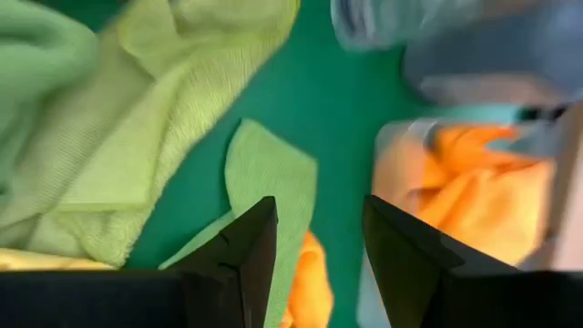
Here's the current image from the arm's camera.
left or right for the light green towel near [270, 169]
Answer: left
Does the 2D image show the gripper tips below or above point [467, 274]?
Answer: above
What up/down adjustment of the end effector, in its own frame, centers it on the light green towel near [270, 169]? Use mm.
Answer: 36 millimeters down
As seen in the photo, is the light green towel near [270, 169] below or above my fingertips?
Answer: above
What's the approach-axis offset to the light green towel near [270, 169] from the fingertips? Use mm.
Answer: 132 millimeters
